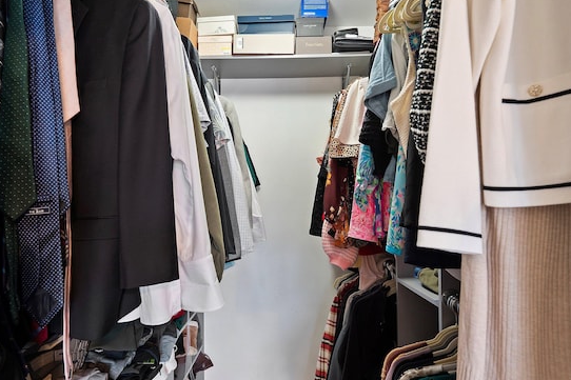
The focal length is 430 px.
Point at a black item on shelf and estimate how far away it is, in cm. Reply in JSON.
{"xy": [351, 41], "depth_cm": 221.1}
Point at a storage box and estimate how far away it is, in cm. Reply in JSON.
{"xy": [264, 44], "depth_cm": 223.9}
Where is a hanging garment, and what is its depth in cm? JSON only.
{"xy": [183, 200], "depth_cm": 114.8}
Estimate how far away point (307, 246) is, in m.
2.555
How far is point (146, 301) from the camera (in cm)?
111.8
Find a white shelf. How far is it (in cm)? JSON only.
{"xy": [288, 64], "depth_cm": 231.8}
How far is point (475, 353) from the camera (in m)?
0.926
